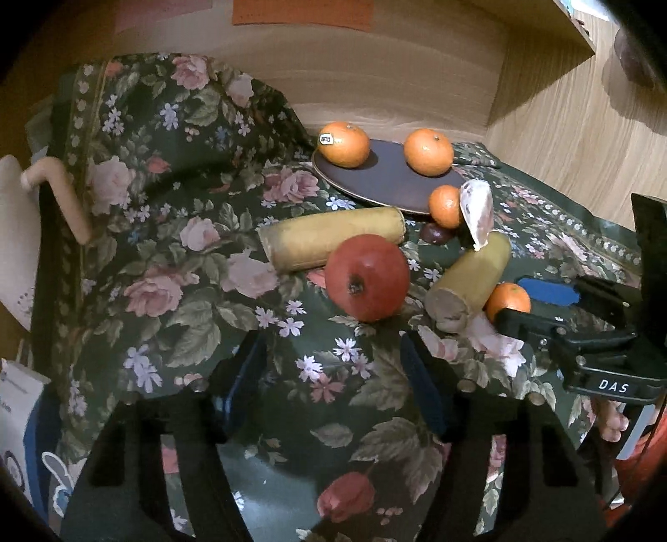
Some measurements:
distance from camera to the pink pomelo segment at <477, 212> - 153 mm
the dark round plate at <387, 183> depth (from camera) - 276 mm
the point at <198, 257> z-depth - 173 mm
